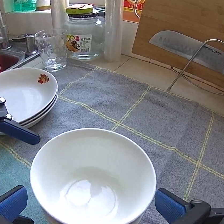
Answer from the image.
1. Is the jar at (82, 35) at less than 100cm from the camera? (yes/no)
yes
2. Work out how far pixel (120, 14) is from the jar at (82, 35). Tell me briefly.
Estimated: 11.0cm.
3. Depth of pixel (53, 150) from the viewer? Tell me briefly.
About 18.9cm from the camera.
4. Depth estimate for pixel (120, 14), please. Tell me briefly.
The depth is 46.6cm.
